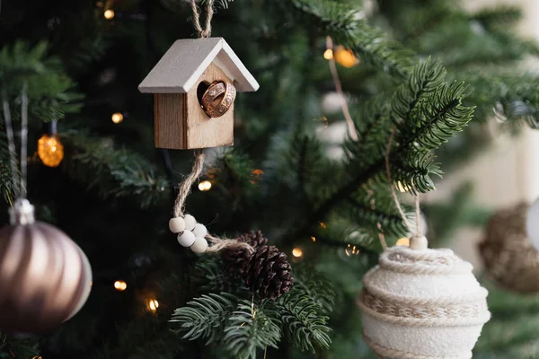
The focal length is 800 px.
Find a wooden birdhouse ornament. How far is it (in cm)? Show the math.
Pixel: (196, 93)
Endpoints: (178, 148), (216, 38)
Size in pixels = √((216 - 178)² + (148 - 38)²) = 116 px
Physical size ≈ 5.9 cm
Distance from the camera = focal length · physical size / size in pixels = 800 · 5.9 / 116 = 40.7 cm
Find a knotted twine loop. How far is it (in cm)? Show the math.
Pixel: (395, 199)
Endpoints: (391, 131), (417, 248)
Size in pixels = √((417 - 391)² + (248 - 131)²) = 120 px
Physical size ≈ 6.4 cm
Distance from the camera = focal length · physical size / size in pixels = 800 · 6.4 / 120 = 42.7 cm
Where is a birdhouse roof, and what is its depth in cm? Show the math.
Pixel: (194, 65)
Endpoints: (140, 83), (241, 61)
Size in pixels = √((241 - 140)² + (83 - 61)²) = 103 px
Physical size ≈ 5.1 cm
Distance from the camera = focal length · physical size / size in pixels = 800 · 5.1 / 103 = 39.6 cm
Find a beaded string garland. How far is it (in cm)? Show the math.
Pixel: (235, 250)
Endpoints: (176, 198), (286, 292)
Size in pixels = √((286 - 176)² + (292 - 198)²) = 145 px
Physical size ≈ 7.2 cm
Distance from the camera = focal length · physical size / size in pixels = 800 · 7.2 / 145 = 39.7 cm
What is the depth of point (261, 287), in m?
0.395
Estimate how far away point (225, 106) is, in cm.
40.8
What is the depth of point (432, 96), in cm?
39.9
